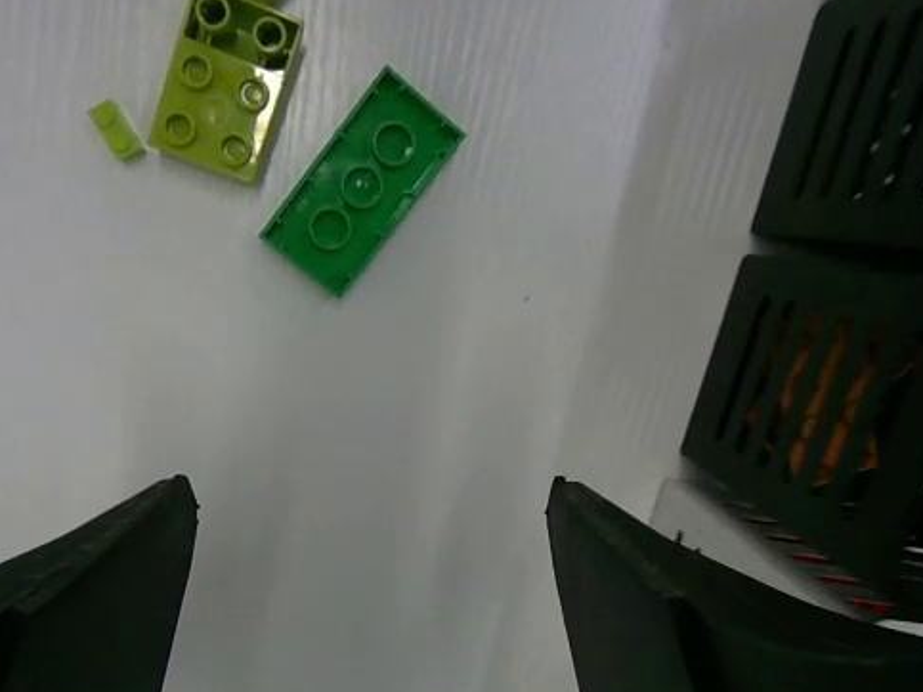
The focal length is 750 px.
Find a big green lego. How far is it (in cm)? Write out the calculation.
Pixel: (398, 140)
Edge pixels: (301, 266), (425, 101)
Size in the image = √((425 − 301)² + (266 − 101)²) = 206 px
Real size ≈ 6.3 cm
Depth = focal length × real size / size in the image = 750 × 6.3 / 206 = 22.9 cm
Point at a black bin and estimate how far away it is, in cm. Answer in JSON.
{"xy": [851, 408], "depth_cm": 19.6}
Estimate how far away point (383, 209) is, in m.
0.233
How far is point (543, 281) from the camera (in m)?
0.253
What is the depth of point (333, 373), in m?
0.253
